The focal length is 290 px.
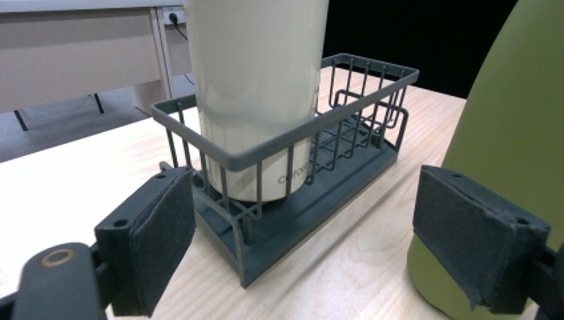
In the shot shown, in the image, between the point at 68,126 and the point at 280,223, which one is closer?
the point at 280,223

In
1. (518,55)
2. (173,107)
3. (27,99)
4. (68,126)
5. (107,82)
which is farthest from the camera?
(68,126)

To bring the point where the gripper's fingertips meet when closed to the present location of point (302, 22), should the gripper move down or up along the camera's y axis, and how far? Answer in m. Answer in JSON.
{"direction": "up", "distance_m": 0.074}

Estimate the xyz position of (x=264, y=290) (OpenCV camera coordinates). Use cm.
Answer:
(-1.1, 8.8, 19.4)

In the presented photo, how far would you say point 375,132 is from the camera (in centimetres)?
31.5

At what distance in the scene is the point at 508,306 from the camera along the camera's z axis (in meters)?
0.066

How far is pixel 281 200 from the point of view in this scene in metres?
0.236

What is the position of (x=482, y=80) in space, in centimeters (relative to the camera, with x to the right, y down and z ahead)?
(9.5, -3.7, 13.5)

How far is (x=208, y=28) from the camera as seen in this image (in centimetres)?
14.2

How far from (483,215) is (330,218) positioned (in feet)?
0.618

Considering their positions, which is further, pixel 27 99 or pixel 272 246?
pixel 27 99

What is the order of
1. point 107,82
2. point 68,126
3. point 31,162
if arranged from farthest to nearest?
point 68,126 > point 107,82 > point 31,162

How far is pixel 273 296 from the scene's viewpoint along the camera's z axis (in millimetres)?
190

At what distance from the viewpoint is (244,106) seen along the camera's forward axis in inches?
6.20

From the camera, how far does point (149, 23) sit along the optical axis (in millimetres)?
1438

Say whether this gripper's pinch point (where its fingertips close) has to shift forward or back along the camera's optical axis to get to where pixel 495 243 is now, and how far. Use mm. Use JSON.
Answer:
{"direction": "back", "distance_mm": 48}

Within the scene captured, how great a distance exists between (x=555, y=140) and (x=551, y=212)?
33 mm

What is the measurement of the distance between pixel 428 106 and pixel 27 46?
1.470 metres

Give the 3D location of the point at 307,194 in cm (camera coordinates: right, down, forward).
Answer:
(2.3, 3.0, 24.8)

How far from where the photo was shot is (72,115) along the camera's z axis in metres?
1.943

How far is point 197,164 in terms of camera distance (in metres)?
0.319

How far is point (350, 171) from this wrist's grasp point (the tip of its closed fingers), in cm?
17.8

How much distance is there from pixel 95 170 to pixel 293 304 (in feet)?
0.830

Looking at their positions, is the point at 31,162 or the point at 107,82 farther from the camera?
the point at 107,82

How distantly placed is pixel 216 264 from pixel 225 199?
6.7 cm

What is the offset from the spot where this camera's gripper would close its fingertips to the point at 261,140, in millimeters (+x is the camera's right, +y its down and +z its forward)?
(-22, -18, 56)

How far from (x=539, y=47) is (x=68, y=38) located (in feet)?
5.180
